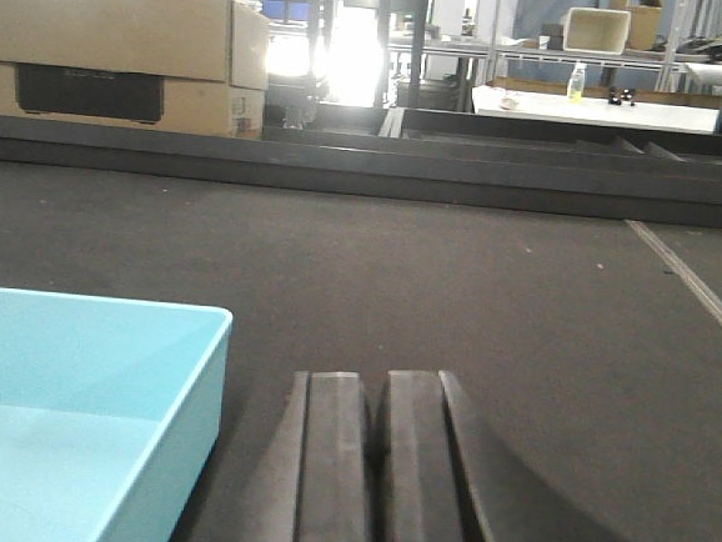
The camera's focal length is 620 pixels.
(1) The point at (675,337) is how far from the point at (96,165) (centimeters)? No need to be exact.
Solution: approx. 88 centimeters
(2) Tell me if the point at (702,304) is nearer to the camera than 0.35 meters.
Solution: no
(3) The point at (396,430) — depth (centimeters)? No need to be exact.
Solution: approx. 9 centimeters
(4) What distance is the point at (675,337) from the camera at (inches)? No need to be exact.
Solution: approx. 26 inches
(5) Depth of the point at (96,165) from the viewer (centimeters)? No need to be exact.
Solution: approx. 102 centimeters
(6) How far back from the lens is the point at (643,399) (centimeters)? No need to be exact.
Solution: approx. 55 centimeters
